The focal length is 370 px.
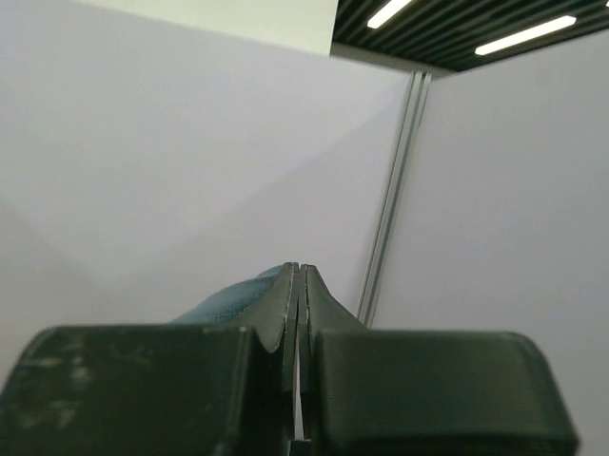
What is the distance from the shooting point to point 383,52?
5279 mm

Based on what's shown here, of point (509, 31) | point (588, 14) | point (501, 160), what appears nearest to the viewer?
point (501, 160)

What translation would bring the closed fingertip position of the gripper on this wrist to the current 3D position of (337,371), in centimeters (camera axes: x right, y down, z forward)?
(0.6, -0.5, -11.7)

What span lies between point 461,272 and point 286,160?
1.314 feet

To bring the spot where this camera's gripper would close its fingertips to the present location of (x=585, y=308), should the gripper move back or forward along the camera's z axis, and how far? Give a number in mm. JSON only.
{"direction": "forward", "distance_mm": 233}

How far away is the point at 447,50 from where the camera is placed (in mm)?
4748

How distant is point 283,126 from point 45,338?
0.756 m

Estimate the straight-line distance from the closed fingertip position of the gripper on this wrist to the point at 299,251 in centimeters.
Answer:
67.1

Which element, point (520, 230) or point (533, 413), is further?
point (520, 230)

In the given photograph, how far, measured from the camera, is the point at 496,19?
3.712m

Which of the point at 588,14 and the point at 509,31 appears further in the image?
the point at 509,31

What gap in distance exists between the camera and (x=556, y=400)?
0.031 metres

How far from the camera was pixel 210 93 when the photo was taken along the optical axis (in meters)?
0.725

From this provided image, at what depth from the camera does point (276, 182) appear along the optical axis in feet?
2.559

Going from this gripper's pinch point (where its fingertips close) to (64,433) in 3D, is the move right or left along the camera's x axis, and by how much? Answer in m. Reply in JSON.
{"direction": "left", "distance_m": 0.016}

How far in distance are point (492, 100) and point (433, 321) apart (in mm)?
371

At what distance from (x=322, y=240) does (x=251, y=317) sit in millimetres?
734

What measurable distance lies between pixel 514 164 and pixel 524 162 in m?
0.019

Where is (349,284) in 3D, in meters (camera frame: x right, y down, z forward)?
(0.100, 0.131, 0.855)

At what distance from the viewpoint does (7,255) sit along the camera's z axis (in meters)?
0.730

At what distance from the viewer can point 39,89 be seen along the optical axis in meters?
0.679

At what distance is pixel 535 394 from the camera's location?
0.031m

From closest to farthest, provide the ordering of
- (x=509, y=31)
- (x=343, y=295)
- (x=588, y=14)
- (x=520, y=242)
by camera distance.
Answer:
(x=520, y=242) < (x=343, y=295) < (x=588, y=14) < (x=509, y=31)

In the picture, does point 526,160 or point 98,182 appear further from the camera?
point 98,182

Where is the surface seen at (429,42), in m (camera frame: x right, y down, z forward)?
(1.543, -2.315, 4.610)

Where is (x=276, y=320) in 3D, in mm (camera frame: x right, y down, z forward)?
(-7, 22, 87)

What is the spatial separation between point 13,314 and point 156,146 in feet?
1.497
